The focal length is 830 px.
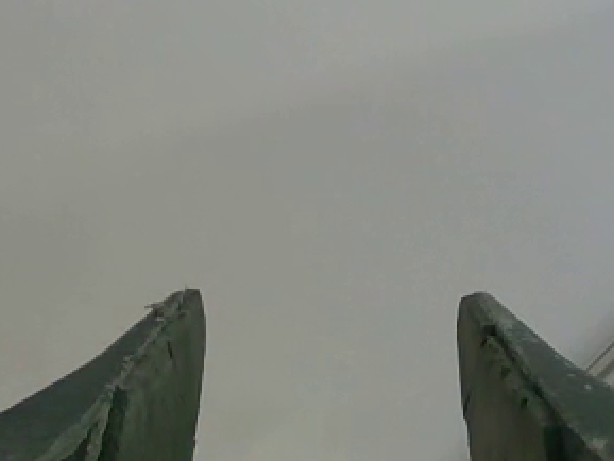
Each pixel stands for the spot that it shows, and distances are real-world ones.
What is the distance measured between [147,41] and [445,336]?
398 mm

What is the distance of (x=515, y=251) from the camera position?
0.648 m

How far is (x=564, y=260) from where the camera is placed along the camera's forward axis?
0.693 m

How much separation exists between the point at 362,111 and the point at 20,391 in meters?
0.260

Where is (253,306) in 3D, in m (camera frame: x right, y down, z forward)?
(-0.034, 0.049, 0.543)

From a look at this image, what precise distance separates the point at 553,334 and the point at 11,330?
0.505m

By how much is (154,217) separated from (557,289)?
16.15 inches

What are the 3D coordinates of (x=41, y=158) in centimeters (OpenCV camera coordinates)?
(-12.6, -3.4, 39.6)

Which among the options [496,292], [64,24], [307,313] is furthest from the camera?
[496,292]

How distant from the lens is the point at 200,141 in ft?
1.421

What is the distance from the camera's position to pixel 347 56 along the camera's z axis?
0.438 m

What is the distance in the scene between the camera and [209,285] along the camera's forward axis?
510 mm

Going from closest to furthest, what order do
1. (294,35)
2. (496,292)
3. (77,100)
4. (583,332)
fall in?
(77,100) < (294,35) < (496,292) < (583,332)

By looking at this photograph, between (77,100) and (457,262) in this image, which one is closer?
(77,100)

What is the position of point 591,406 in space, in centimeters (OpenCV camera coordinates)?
(3.2, 2.0, 9.2)

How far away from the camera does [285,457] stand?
69.4cm

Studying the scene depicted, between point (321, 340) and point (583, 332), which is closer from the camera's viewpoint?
point (321, 340)

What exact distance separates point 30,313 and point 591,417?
413mm

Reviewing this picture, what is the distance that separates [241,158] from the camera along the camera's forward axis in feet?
1.488

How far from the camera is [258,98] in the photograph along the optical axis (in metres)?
0.431

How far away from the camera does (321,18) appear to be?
1.360 ft

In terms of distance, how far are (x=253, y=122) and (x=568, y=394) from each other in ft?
1.171

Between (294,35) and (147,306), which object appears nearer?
(294,35)
